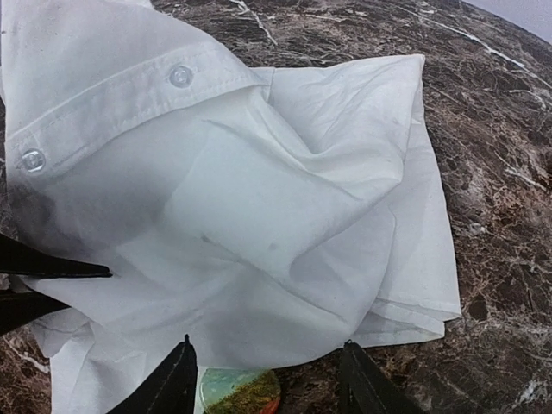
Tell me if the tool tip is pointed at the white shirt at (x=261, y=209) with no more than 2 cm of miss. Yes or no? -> No
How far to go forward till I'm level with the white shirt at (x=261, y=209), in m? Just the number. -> 0.047
